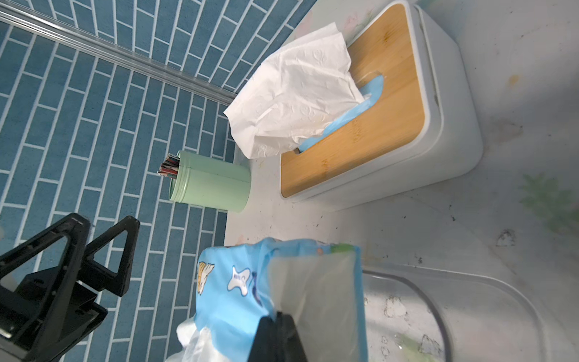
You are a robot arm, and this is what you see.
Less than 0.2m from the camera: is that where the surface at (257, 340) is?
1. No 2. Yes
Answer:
2. Yes
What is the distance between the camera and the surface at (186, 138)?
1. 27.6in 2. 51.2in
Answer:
1. 27.6in
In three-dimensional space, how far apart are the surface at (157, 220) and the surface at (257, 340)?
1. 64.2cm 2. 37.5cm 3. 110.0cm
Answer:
1. 64.2cm
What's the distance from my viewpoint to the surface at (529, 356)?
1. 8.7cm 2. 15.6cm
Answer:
2. 15.6cm
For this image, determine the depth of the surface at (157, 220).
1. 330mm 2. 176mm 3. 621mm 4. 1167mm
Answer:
3. 621mm
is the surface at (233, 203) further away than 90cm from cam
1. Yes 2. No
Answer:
2. No
